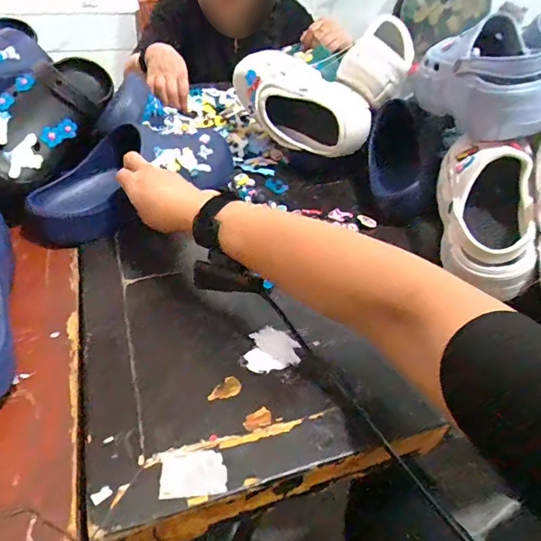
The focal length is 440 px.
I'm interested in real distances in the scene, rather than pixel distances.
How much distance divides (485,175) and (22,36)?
2.248 ft

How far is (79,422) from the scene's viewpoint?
37.6 centimetres

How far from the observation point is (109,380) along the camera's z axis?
1.329 feet

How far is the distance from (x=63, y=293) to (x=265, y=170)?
372 mm

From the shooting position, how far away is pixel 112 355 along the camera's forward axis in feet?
1.392

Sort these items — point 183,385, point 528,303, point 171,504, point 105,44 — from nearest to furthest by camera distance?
point 171,504 → point 183,385 → point 528,303 → point 105,44

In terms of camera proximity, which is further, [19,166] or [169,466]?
[19,166]

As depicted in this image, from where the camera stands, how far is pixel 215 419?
0.377m

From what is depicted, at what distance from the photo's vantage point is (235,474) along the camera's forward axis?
1.123 feet

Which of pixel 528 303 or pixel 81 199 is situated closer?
pixel 528 303

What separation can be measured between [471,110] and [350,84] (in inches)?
7.56

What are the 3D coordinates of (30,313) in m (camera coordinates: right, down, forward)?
(-0.259, 0.046, 0.476)

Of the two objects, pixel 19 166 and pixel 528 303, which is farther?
pixel 19 166

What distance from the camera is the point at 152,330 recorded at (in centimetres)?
45.4

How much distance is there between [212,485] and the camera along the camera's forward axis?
0.335 m

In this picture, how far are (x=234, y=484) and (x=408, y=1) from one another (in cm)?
211.1

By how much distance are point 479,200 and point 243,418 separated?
14.20 inches

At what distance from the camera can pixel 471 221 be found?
49.7 cm

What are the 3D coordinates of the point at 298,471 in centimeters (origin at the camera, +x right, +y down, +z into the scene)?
(2.2, 15.9, 34.9)

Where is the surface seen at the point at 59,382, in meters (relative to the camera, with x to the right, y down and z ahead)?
(-0.193, 0.103, 0.405)

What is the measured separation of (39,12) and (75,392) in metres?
1.695

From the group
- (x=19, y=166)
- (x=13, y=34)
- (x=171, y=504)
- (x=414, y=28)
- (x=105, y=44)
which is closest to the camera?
(x=171, y=504)

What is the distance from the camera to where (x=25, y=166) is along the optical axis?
53.7 centimetres
